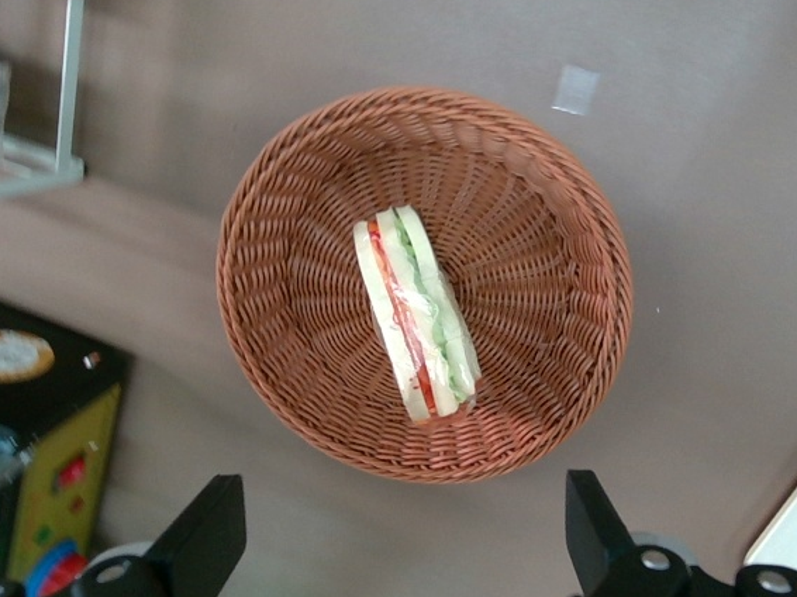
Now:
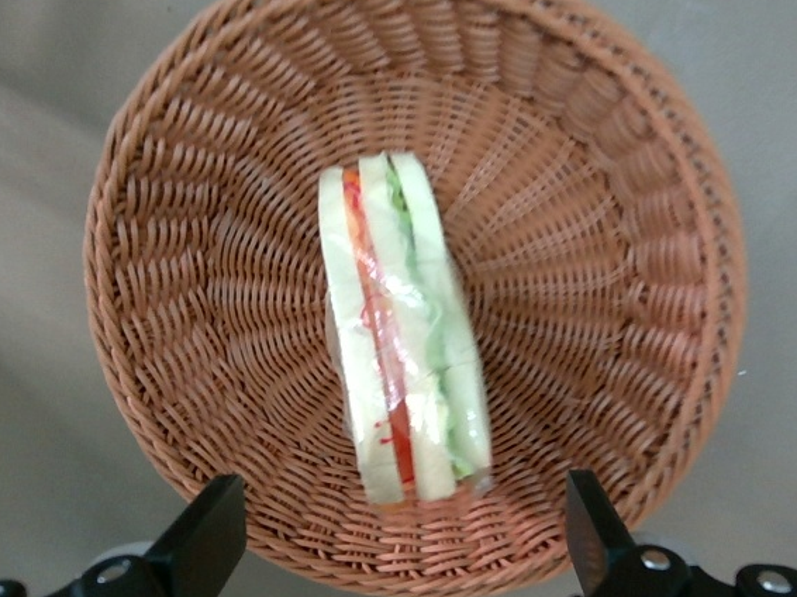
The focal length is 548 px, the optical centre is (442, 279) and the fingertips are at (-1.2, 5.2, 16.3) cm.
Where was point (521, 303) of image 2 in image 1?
[497, 286]
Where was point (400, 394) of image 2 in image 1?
[421, 360]
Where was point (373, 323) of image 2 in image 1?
[400, 321]
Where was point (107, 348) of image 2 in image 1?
[242, 354]
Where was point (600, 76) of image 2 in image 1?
[517, 146]
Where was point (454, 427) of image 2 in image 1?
[453, 375]
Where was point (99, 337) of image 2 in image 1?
[235, 348]
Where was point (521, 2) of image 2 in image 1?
[459, 112]
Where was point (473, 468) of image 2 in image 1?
[466, 396]
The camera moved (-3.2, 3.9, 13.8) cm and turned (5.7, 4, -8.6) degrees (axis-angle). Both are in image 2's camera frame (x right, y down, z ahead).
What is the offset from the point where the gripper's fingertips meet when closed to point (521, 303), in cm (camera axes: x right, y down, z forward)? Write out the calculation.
Match in image 1: (497, 286)
Lens distortion: small
With the camera's turn undone = (497, 286) rotated by (-5.7, -4, 8.6) degrees = (453, 346)
Disparity in x = 453 - 521 = -68 px
Pixels from centre = 453 - 442 = 11 px
Depth = (focal length * move right - pixels from centre * move ahead) / disparity = (548 * (-3.2) - 11 * 13.8) / (-68) = (-1753.6 - 151.8) / (-68) = -1905.4 / (-68) = 28.0 cm
Right of the camera = (x - centre x) * depth / focal length = (521 - 442) * 28.0 / 548 = 4.0 cm
Down from the camera = (y - centre y) * depth / focal length = (303 - 279) * 28.0 / 548 = 1.2 cm
Offset = (right, down, depth) - fingertips = (4.0, 1.2, 28.0) - (-1.2, 5.2, 16.3) = (5.2, -4.0, 11.7) cm
If I closed now, would that point be between the fingertips? no
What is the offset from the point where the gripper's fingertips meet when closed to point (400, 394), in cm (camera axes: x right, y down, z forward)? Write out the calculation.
Match in image 1: (421, 360)
Lens distortion: small
With the camera's turn undone = (421, 360) rotated by (-5.7, -4, 8.6) degrees = (365, 410)
Disparity in x = 365 - 400 = -35 px
Pixels from centre = 365 - 442 = -77 px
Depth = (focal length * move right - pixels from centre * move ahead) / disparity = (548 * (-3.2) - (-77) * 13.8) / (-35) = (-1753.6 - (-1062.6)) / (-35) = -691 / (-35) = 19.7 cm
Right of the camera = (x - centre x) * depth / focal length = (400 - 442) * 19.7 / 548 = -1.5 cm
Down from the camera = (y - centre y) * depth / focal length = (394 - 279) * 19.7 / 548 = 4.1 cm
Offset = (right, down, depth) - fingertips = (-1.5, 4.1, 19.7) - (-1.2, 5.2, 16.3) = (-0.3, -1.1, 3.4) cm
If I closed now, would that point be between the fingertips? no
